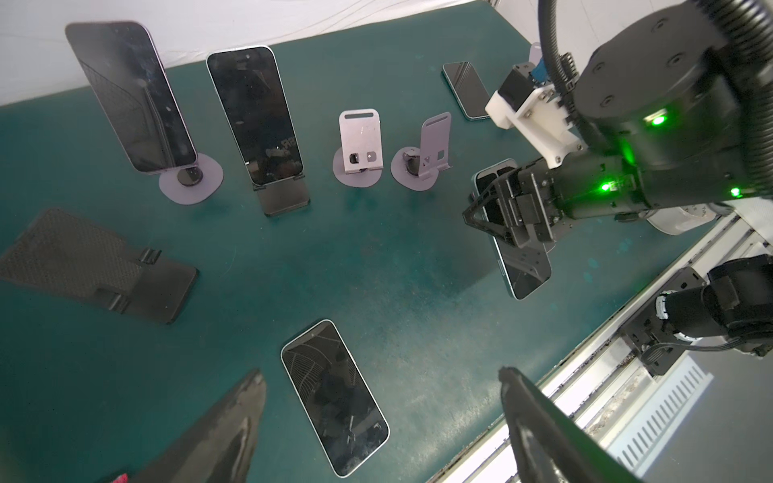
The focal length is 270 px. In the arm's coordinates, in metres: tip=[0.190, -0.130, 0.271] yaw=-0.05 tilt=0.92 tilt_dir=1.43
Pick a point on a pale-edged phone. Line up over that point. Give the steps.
Pale-edged phone: at (334, 397)
Going straight down, the gripper lands at: (352, 377)
Error right in the picture ≈ -0.020 m
Error up in the picture ≈ -0.020 m
Picture right, in the arm's axes = (cos(yaw), sin(yaw)) = (cos(-0.05), sin(-0.05)) = (0.999, -0.050)
Picture up, in the arm's axes = (-sin(yaw), cos(yaw)) = (0.050, 0.999)
Move = error right × picture right + error up × picture up = -0.020 × (0.999, -0.050) + (-0.020) × (0.050, 0.999) = (-0.021, -0.019) m
Target = tip + move = (0.190, -0.130) + (-0.021, -0.019) = (0.169, -0.149) m
Distance to move = √((-0.021)² + (-0.019)²) = 0.028 m
Lined up already (within 0.02 m)? 0.028 ≥ 0.02, so no
